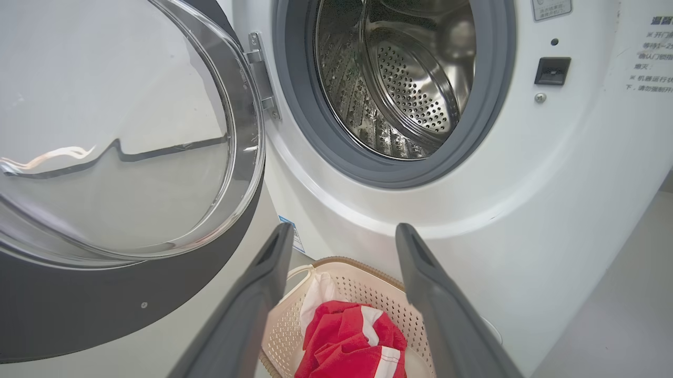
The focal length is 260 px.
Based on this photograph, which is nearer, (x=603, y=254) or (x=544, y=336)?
(x=603, y=254)

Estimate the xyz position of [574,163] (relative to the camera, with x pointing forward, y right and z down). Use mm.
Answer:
(225, 216, -42)

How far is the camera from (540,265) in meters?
0.296

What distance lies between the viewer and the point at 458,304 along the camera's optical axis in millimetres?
68

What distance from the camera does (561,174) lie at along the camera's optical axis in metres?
0.237

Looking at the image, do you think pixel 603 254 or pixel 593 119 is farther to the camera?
pixel 603 254

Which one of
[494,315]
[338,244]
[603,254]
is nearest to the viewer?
[603,254]

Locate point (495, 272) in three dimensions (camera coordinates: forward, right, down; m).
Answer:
(0.343, 0.214, 0.085)

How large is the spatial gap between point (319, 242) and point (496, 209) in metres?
0.411

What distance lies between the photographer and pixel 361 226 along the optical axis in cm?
48.4

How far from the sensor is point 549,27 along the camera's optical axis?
0.672 ft

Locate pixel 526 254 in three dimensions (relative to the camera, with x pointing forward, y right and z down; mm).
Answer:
(301, 226, 53)

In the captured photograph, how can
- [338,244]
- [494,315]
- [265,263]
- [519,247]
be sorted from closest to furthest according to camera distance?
1. [265,263]
2. [519,247]
3. [494,315]
4. [338,244]

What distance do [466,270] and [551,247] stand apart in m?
0.118

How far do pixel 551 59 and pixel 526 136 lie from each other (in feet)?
0.234

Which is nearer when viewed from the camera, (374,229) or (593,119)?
(593,119)

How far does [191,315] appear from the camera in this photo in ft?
2.151

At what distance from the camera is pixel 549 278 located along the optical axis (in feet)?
0.973

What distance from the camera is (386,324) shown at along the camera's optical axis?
45.9 cm

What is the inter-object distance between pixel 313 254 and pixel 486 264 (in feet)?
1.465

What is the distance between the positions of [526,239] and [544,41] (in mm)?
201

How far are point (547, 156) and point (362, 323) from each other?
0.347 meters

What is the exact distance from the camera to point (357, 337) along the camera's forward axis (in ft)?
1.274
